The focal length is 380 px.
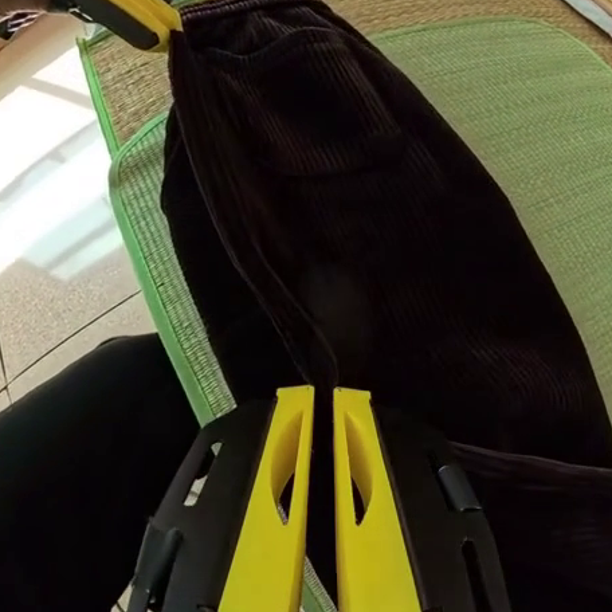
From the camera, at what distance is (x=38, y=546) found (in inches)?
7.45

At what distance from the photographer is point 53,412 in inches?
9.25

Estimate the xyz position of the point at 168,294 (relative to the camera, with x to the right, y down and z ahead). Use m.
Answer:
(-0.111, -0.012, 0.298)

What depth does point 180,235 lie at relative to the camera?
30.0 cm

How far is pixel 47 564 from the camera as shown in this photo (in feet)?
0.62

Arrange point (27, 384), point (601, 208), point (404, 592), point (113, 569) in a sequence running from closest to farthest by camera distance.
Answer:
point (404, 592) → point (113, 569) → point (601, 208) → point (27, 384)

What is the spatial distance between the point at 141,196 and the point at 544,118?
16.51 inches

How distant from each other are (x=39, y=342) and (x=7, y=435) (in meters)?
0.81

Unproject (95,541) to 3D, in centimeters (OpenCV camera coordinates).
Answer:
(-16.4, 16.8, 22.0)

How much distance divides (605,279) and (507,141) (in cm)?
16.3

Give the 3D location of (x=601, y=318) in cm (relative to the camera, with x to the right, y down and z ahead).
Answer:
(25.9, -0.4, 27.2)

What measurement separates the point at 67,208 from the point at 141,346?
95.2cm

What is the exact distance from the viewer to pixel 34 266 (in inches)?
36.91

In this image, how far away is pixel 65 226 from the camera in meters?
0.97

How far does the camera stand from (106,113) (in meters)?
0.38

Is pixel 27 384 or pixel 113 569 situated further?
pixel 27 384

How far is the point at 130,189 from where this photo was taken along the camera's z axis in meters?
0.34

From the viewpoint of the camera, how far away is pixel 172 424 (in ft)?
0.88

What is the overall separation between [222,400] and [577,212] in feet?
1.19

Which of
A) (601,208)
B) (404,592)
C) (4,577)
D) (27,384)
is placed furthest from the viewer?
(27,384)

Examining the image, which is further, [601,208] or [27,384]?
[27,384]

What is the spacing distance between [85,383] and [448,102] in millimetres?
423

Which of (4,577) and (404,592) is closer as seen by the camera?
(404,592)
